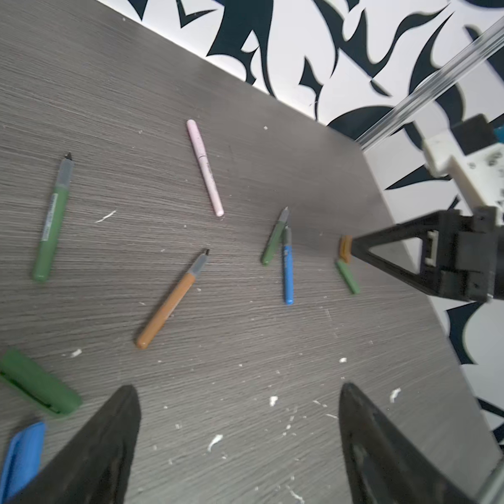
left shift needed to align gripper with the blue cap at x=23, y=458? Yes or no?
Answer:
yes
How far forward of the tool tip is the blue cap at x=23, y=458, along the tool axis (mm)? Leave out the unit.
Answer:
32
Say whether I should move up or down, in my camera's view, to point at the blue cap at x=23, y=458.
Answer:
down
